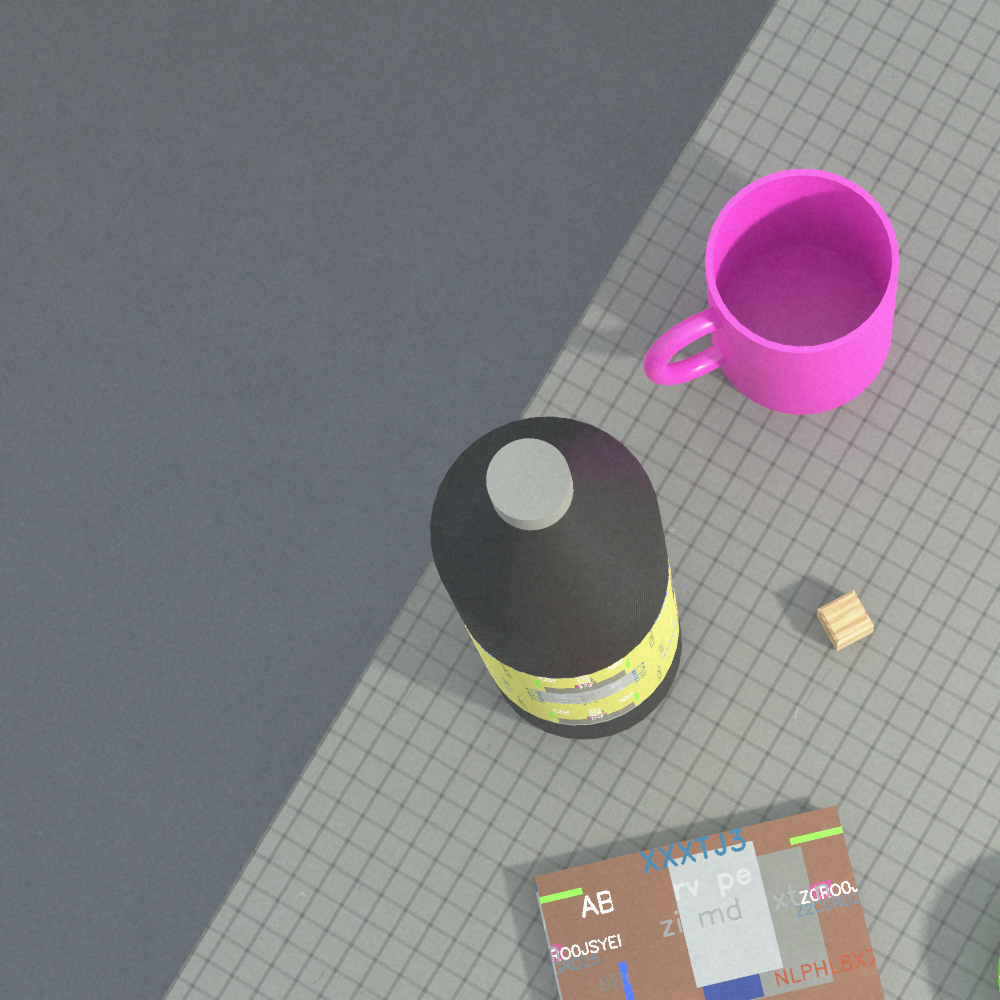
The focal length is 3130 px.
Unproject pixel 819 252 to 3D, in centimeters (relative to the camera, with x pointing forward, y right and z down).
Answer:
(144.2, 14.7, -11.4)

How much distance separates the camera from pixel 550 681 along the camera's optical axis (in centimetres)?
126.0

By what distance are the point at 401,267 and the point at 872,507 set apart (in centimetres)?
98.7

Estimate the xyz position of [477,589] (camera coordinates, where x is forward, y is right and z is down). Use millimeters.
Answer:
(1169, -8, 33)

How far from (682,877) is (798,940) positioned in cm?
5.7

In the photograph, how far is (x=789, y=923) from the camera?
1364 mm

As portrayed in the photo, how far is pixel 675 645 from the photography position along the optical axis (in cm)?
136.0

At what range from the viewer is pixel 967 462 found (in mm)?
1417

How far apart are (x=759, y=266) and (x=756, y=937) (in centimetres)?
30.8

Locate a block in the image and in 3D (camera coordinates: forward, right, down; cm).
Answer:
[845, 620], at (138.6, 15.3, 5.3)

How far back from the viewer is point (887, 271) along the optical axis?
4.519ft

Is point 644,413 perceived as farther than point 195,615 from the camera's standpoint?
No

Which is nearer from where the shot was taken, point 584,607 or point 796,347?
point 584,607

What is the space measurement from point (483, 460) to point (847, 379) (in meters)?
0.277

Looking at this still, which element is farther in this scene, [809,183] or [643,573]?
[809,183]

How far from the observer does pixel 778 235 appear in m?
1.425

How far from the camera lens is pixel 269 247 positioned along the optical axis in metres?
2.369

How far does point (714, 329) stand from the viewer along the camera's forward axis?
4.446ft
